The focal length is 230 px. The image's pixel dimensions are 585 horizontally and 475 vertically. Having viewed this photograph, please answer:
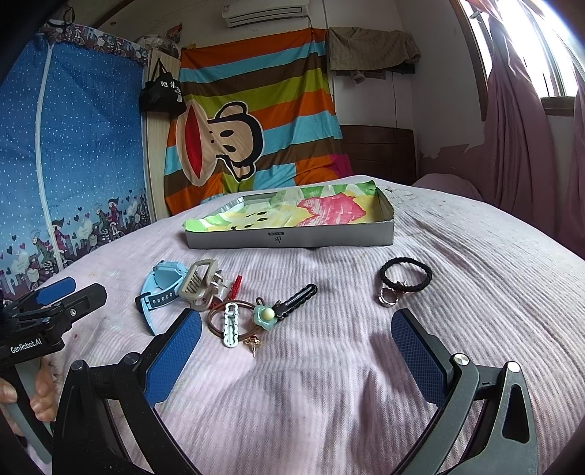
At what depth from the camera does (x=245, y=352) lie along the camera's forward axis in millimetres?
180

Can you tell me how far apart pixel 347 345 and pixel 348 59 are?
1966 mm

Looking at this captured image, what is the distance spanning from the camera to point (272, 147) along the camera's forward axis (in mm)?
1498

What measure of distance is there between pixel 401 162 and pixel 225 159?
135.2 centimetres

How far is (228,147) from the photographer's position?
4.814 ft

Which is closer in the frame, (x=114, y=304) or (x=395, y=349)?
(x=395, y=349)

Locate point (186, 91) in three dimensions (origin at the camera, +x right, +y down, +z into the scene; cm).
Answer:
(-83.5, -119.9, 129.0)

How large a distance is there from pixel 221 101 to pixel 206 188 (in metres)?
0.768

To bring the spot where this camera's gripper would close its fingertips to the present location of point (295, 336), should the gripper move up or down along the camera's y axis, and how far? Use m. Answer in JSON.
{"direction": "down", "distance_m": 0.041}

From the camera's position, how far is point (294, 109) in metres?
1.457

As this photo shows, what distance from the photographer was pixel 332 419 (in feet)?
0.368

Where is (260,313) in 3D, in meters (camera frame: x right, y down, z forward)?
(-0.032, 0.063, 0.202)

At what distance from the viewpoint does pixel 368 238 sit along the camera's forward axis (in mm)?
287

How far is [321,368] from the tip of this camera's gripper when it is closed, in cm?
5.9

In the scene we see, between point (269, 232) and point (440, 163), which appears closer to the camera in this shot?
point (269, 232)

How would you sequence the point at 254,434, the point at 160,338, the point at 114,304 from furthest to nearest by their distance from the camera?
1. the point at 114,304
2. the point at 254,434
3. the point at 160,338

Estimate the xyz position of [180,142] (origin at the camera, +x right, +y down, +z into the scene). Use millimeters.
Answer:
(-816, -747, 1346)

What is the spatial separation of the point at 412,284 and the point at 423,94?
6.058ft

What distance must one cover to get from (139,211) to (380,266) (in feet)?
4.319

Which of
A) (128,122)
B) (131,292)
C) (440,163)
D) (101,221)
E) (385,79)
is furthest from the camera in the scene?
(385,79)

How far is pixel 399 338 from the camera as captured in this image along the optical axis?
0.095 metres

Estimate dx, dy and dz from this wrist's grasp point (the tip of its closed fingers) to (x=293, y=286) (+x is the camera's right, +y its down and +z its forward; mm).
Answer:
(-2, 7, 114)

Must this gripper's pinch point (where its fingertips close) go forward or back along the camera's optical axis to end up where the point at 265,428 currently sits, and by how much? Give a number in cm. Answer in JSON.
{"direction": "back", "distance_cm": 2.4}

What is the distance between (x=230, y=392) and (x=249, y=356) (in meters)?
0.047

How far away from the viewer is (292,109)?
1.461m

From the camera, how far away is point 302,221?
0.419m
